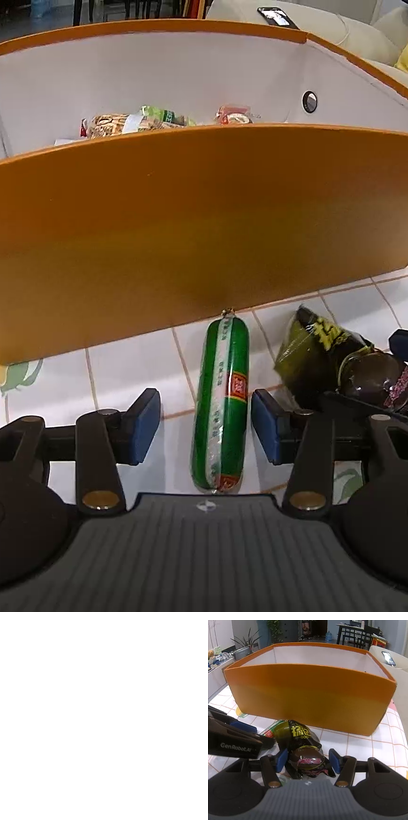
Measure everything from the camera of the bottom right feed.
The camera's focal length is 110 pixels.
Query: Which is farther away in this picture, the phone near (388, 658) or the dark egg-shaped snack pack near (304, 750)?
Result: I think the phone.
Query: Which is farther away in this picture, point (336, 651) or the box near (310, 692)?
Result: I think point (336, 651).
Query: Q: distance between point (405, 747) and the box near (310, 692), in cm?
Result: Best guess: 21.4 centimetres.
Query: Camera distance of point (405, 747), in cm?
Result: Its depth is about 16.6 centimetres.
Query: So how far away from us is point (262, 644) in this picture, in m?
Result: The depth is 2.155 metres.
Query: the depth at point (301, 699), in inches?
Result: That's 6.6 inches.
